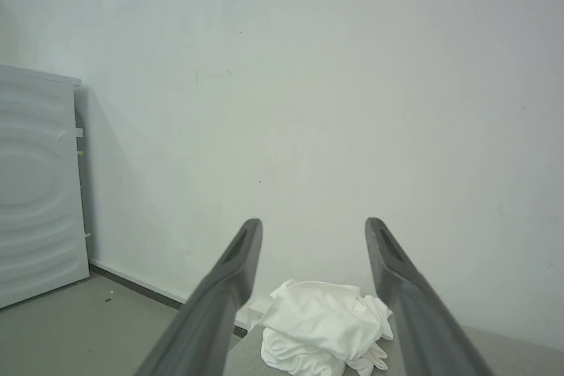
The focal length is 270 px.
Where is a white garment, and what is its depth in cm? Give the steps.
Location: (325, 324)
Opposite edges: (265, 327), (375, 342)
Apparent span = √((375 - 265)² + (342 - 327)²) = 111 px
True span ≈ 15.3 cm
Distance = focal length · true span / apparent span = 270 · 15.3 / 111 = 37.2 cm
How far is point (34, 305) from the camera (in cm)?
101.9
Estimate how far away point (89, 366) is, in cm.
79.2
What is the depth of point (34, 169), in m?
0.97
